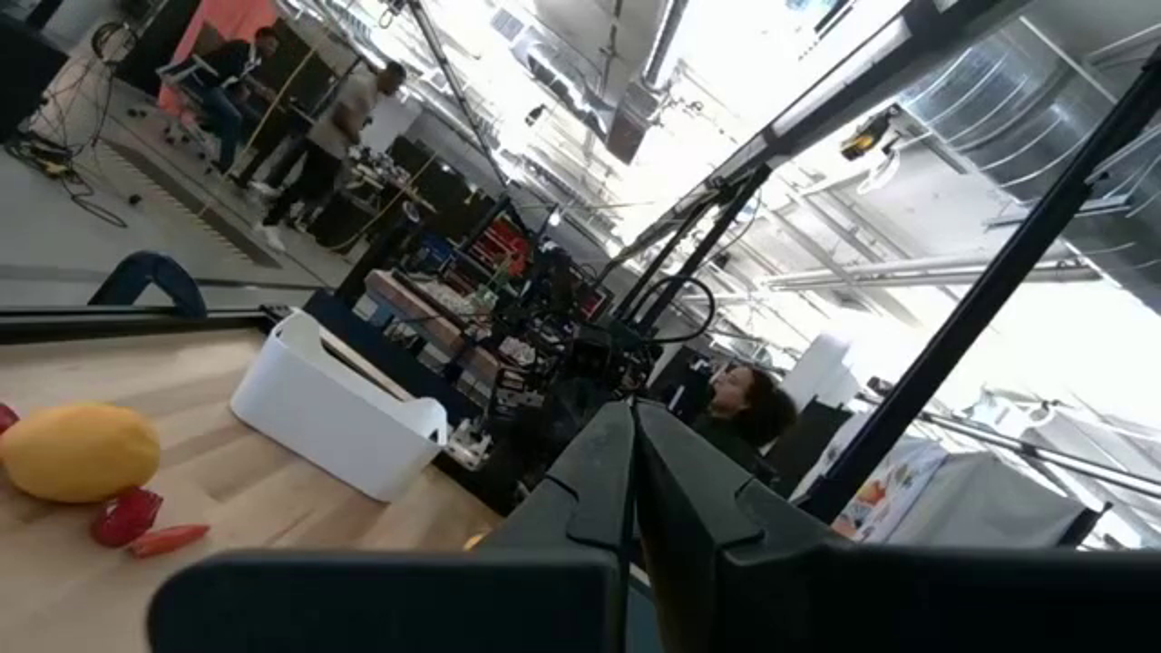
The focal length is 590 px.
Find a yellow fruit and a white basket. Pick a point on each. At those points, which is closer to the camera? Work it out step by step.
Yellow fruit: at (78, 450), depth ≈ 31.7 cm
White basket: at (372, 436), depth ≈ 55.2 cm
Comparison: 31.7 < 55.2
Closer to the camera: yellow fruit
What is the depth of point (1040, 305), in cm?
352.3
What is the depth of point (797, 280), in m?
4.914
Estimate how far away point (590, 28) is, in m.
4.699
